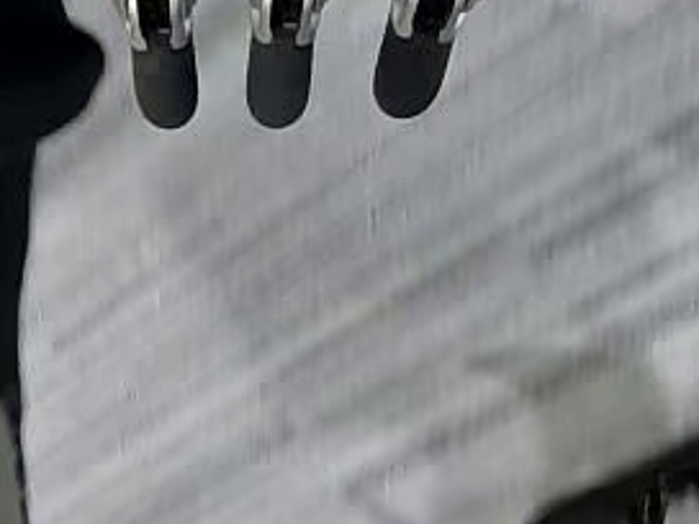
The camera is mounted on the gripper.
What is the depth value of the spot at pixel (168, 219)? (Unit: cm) 66.8 cm
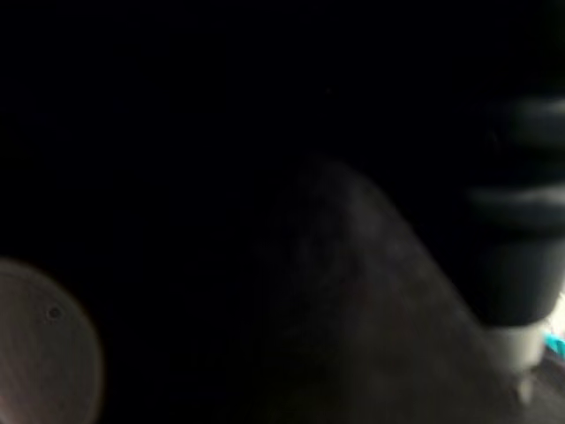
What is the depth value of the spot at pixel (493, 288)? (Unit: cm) 8.5 cm
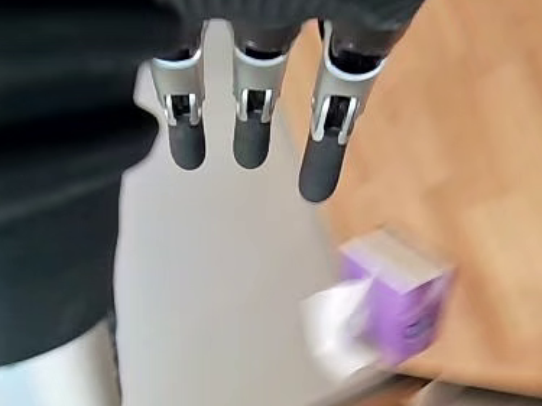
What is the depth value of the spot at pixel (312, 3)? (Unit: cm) 6.9 cm
